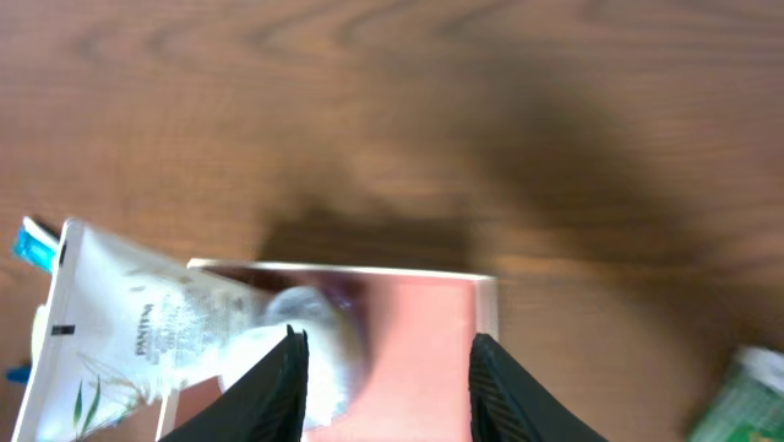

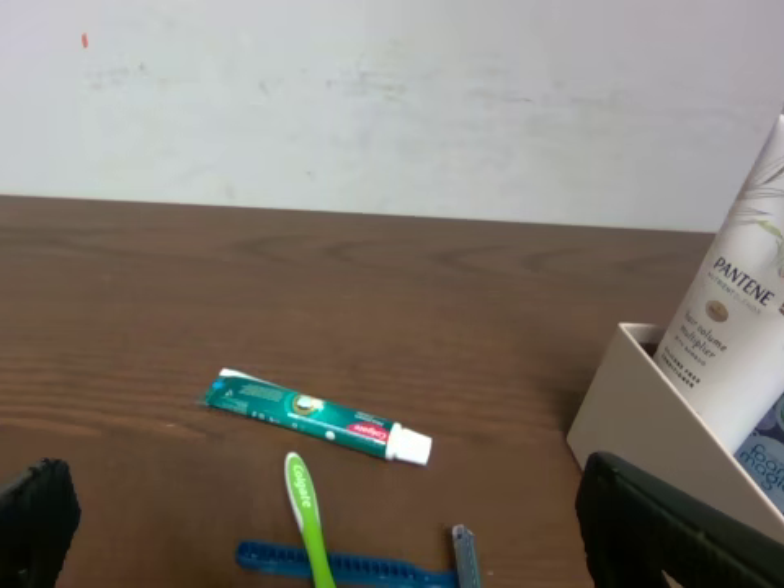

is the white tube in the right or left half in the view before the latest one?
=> left
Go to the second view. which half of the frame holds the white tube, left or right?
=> right
